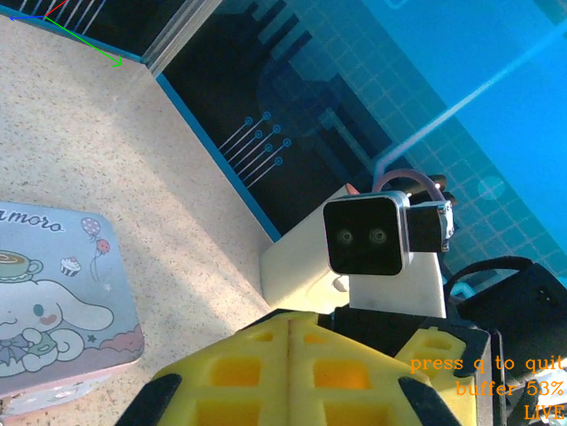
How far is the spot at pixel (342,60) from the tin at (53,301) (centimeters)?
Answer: approx. 62.6 cm
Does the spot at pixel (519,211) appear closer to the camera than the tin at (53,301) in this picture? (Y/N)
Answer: N
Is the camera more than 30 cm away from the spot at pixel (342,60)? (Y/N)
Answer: Y
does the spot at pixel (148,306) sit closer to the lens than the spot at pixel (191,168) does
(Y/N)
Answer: Y
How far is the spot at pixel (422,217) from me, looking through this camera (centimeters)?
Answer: approx. 16.3 cm
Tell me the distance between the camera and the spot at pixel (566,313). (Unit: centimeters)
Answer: approx. 18.7 cm
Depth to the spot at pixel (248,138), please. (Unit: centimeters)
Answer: approx. 75.8 cm
